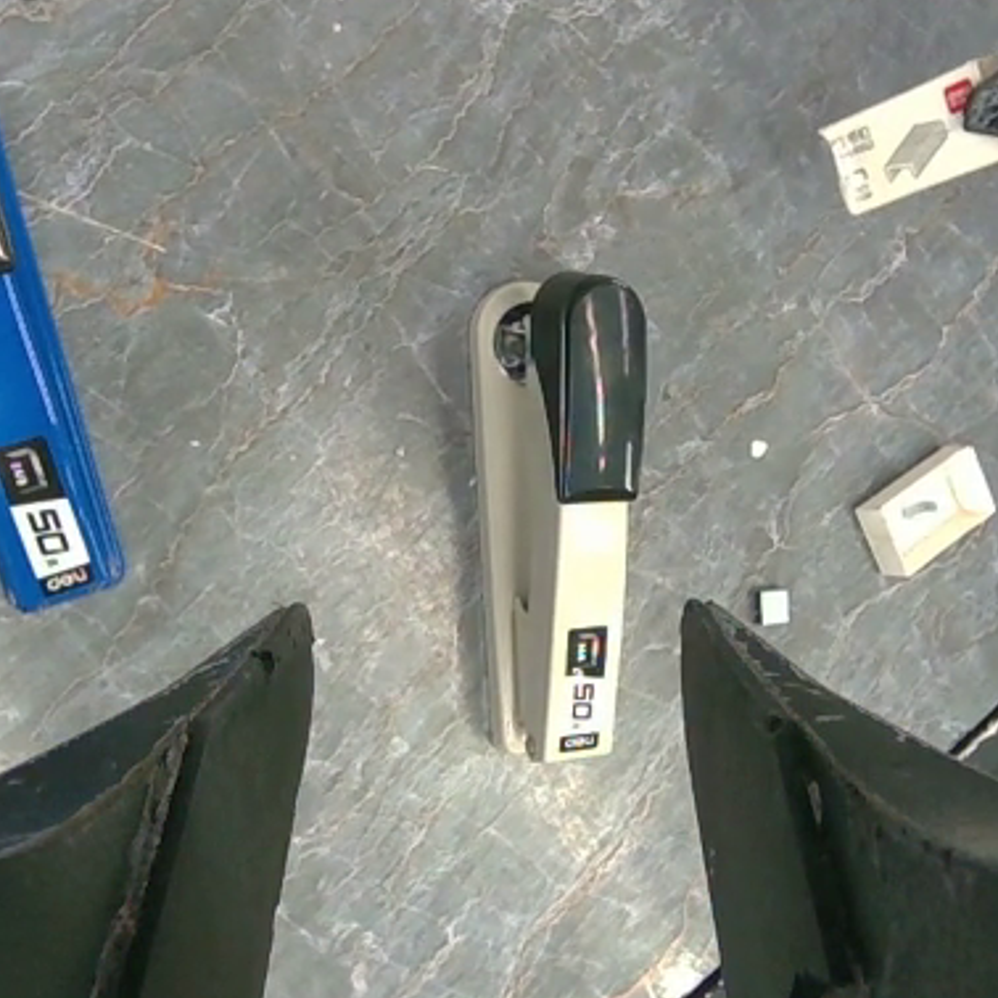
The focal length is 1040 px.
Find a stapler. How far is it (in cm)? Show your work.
Pixel: (558, 355)
Edge pixels: (558, 275), (558, 759)
Span in the image = 759 - 275 = 484 px
Real span ≈ 14.3 cm
Distance = focal length × real span / span in the image = 1040 × 14.3 / 484 = 30.7 cm
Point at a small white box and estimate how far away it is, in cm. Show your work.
Pixel: (909, 521)
Edge pixels: (903, 475), (951, 545)
Span in the image = √((951 - 903)² + (545 - 475)²) = 85 px
Real span ≈ 3.3 cm
Distance = focal length × real span / span in the image = 1040 × 3.3 / 85 = 40.4 cm
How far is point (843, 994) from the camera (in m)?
0.078
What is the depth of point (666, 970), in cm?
36.3
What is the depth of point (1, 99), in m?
0.288
